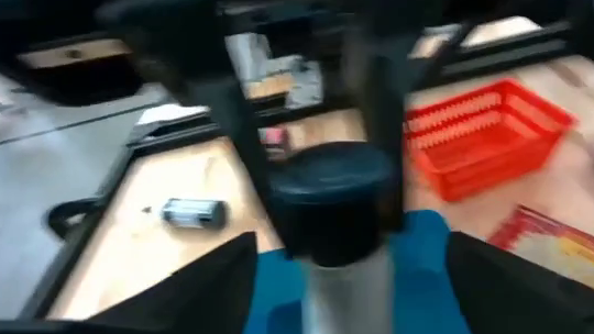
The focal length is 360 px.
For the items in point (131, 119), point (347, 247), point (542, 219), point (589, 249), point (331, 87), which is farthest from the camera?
point (131, 119)

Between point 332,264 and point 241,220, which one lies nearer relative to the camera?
point 332,264

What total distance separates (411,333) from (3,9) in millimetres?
299

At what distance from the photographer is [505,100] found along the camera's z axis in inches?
16.17

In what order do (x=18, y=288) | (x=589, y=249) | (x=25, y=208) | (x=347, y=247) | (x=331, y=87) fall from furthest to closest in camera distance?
(x=25, y=208) → (x=18, y=288) → (x=331, y=87) → (x=589, y=249) → (x=347, y=247)

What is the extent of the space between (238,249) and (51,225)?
532 mm

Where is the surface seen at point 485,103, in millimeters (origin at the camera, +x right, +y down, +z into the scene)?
(228, -77, 418)

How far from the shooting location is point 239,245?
0.093m

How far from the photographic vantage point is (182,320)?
0.060 meters

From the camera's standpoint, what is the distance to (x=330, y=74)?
21.75 inches

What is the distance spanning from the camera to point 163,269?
1.349ft

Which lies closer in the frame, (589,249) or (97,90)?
(97,90)

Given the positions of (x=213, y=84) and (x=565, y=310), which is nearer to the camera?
(x=565, y=310)

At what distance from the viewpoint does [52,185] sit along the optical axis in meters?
2.444

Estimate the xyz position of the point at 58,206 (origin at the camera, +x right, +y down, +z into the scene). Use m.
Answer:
(-0.322, 0.053, 0.501)

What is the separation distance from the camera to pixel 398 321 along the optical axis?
28.5 centimetres

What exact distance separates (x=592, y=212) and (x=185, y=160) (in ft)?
1.723

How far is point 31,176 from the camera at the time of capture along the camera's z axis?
2.619 meters

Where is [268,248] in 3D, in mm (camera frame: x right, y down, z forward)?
(-30, 90, 391)

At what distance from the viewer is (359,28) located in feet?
0.339

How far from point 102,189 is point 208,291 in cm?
54.9

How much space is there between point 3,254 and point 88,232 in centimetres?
204.1

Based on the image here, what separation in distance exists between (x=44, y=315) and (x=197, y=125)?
341mm
